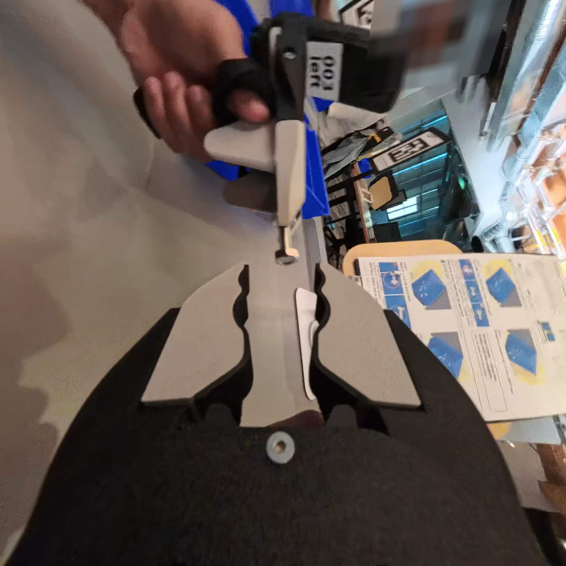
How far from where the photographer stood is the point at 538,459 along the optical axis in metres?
4.467

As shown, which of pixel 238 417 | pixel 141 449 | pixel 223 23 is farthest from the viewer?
pixel 238 417

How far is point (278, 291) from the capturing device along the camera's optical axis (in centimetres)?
44.2

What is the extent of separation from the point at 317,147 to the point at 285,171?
0.461 metres

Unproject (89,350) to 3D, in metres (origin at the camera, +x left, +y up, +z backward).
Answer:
(0.141, -0.049, -0.173)

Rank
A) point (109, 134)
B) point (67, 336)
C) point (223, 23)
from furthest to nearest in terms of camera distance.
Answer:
point (109, 134), point (67, 336), point (223, 23)

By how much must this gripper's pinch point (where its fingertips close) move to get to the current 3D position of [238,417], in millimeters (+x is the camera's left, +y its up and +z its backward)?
(53, -169, -139)

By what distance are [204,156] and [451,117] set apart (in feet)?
22.342

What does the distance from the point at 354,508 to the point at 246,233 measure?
37.3 centimetres

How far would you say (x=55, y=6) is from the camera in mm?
202

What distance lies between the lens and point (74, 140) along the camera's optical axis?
0.193m

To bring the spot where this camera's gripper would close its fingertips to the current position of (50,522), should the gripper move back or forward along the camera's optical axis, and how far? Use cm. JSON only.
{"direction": "back", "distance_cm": 10.1}

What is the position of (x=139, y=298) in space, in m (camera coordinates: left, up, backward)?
(0.128, -0.014, -0.213)

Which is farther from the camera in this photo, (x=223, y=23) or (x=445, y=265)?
(x=445, y=265)

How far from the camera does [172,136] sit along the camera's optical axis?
6.95 inches

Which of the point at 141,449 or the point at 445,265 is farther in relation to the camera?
the point at 445,265

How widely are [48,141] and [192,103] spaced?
118 mm

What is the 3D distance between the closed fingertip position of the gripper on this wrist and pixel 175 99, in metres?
0.135

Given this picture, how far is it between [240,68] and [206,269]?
0.675 feet

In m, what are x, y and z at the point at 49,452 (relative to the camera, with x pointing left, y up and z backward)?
(0.142, -0.104, -0.145)

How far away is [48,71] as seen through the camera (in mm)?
188

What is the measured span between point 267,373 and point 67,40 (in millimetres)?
413

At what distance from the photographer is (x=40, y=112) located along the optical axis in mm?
177

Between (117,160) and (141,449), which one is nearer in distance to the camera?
(141,449)

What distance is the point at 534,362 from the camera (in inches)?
16.15

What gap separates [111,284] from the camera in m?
0.195

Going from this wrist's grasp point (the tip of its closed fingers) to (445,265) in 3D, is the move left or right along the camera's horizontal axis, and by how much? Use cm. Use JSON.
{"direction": "right", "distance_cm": 30.5}
